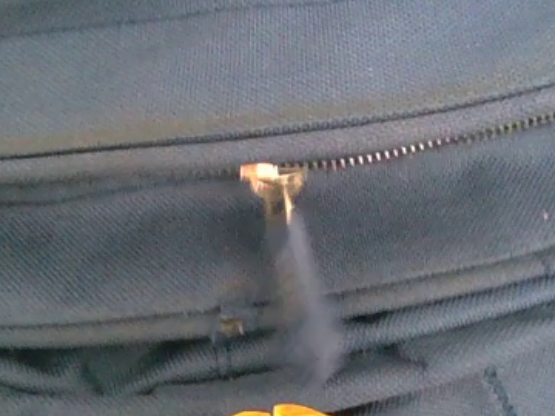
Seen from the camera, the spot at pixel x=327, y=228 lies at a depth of 10.9 centimeters.
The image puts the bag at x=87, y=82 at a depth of 9.7 centimeters.
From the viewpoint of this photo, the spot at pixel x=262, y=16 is 10.1 centimeters away.
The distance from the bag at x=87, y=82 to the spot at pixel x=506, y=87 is 6.8 centimeters.
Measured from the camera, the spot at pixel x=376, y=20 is 10.1 centimeters away.
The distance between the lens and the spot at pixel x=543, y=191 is 11.4 centimeters.
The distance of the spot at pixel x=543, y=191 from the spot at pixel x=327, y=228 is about 4.2 centimeters.
